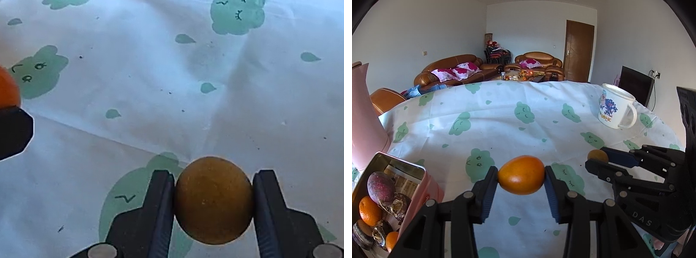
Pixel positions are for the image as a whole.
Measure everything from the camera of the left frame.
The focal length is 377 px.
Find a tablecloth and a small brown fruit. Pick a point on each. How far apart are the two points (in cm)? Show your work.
Tablecloth: at (267, 54), depth ~ 24.8 cm
Small brown fruit: at (213, 200), depth ~ 10.7 cm
Offset across the image ~ 6.5 cm
Depth offset = 24.8 - 10.7 = 14.1 cm
Straight-line distance = sqrt(offset across the image**2 + depth offset**2) = sqrt(6.5**2 + 14.1**2) = 15.5 cm
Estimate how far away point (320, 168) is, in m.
0.176
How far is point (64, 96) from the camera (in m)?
0.212
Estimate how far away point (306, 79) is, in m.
0.230
